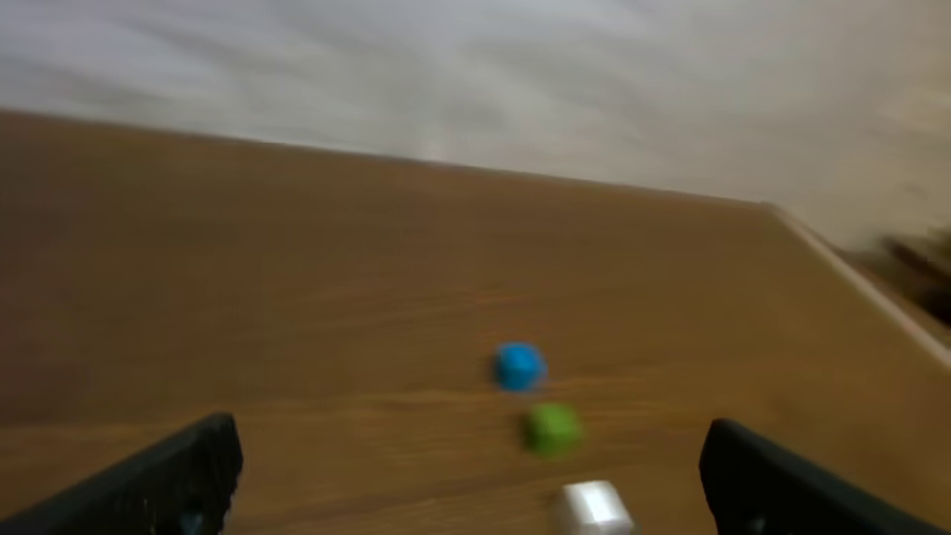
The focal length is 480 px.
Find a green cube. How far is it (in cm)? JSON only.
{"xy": [556, 433], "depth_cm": 34.0}
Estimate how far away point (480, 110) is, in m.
0.655
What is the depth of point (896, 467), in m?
0.462
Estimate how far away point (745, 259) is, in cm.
74.9
